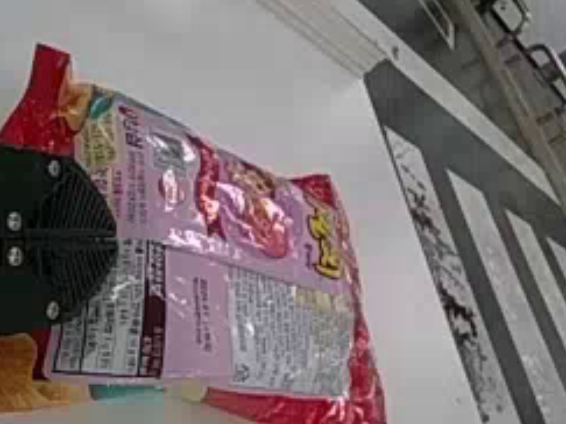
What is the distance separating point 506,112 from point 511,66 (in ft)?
5.92

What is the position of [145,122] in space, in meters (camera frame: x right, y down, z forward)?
(-0.063, -0.041, 0.234)

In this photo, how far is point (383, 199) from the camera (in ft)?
1.78

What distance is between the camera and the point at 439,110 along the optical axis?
4032 mm

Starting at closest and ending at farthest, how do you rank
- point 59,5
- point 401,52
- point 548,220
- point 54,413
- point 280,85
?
1. point 54,413
2. point 59,5
3. point 280,85
4. point 401,52
5. point 548,220

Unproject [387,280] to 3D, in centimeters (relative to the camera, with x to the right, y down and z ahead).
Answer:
(9.6, 6.3, 46.2)

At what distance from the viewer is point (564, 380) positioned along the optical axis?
3108 millimetres

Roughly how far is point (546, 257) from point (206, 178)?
4632 millimetres

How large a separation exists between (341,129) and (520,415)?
2374 mm

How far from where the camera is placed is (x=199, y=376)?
198 millimetres

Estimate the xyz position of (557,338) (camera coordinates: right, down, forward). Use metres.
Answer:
(1.864, 0.864, 3.411)

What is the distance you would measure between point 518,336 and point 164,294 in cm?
309.2

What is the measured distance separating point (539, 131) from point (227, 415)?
7.29m

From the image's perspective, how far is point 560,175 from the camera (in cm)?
624.4

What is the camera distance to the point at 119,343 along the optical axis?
7.08 inches

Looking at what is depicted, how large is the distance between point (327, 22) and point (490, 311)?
2.51m

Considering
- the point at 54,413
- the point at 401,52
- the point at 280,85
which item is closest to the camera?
the point at 54,413

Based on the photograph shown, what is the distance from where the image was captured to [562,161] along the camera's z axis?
6636mm

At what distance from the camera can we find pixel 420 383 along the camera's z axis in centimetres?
41.6

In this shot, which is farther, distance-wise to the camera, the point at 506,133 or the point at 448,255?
the point at 506,133

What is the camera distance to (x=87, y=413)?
0.21 m

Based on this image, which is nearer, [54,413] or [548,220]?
[54,413]

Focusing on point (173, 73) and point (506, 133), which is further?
point (506, 133)
